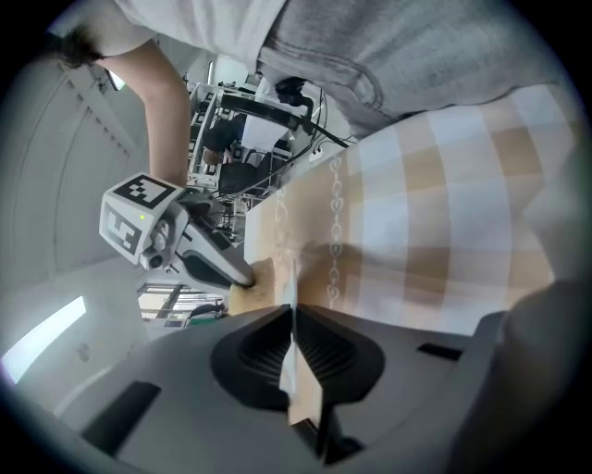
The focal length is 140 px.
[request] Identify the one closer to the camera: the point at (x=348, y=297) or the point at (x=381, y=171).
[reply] the point at (x=381, y=171)
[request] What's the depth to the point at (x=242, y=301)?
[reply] 5.8 inches
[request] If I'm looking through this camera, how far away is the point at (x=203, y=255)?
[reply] 5.5 inches
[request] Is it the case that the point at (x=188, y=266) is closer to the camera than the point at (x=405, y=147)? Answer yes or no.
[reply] no
